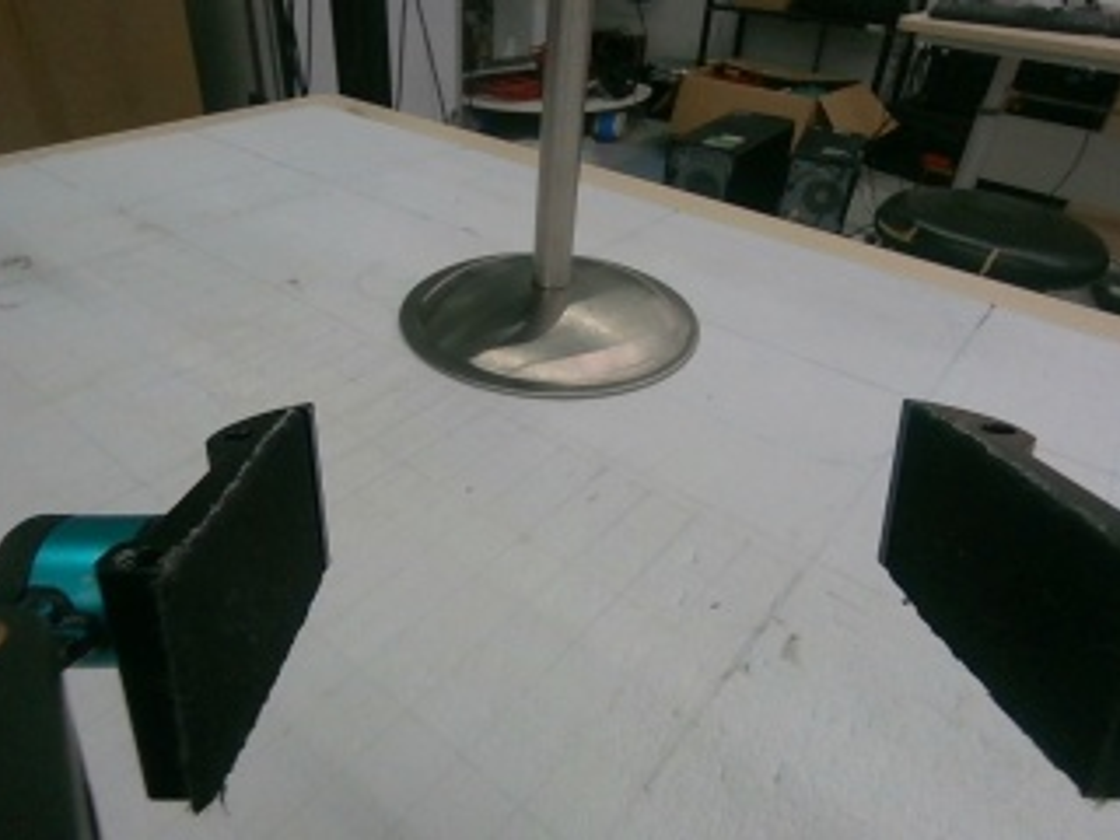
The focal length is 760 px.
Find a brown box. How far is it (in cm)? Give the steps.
Position in the image: (733, 85)
Edges: (675, 96), (885, 108)
Apparent size = √((885 - 675)² + (108 - 96)²) = 210 px
Actual size ≈ 69.8 cm
Depth = focal length × actual size / apparent size = 760 × 69.8 / 210 = 252.6 cm
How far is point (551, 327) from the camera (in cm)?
35.9
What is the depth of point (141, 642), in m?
0.063
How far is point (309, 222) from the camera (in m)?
0.475
